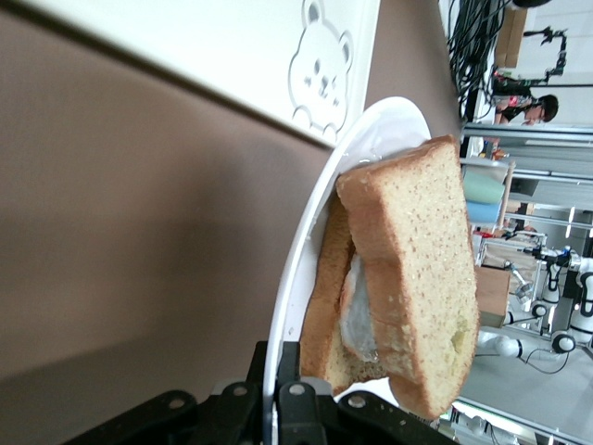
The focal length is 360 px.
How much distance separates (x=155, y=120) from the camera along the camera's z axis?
0.173 metres

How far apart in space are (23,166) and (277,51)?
0.566 ft

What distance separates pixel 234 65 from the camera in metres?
0.211

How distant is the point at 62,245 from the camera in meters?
0.145

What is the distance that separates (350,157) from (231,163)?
95 mm

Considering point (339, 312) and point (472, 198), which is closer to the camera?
point (339, 312)

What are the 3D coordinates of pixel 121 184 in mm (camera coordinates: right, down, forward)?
(-81, -19, 164)

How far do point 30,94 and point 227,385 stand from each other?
0.124 m

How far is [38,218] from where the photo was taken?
13.6 cm

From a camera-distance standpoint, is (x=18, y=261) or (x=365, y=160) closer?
(x=18, y=261)

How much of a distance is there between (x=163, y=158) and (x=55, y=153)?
0.051 meters

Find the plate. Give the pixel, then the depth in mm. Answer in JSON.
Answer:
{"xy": [307, 269], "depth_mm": 169}

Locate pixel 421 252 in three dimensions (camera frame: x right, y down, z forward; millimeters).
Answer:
(56, 12, 167)

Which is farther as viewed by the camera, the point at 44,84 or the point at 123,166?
the point at 123,166

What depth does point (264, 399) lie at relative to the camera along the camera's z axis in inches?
4.79

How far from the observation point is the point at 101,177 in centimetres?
15.4

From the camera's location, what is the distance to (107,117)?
15.2 centimetres

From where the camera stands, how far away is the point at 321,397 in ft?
0.394
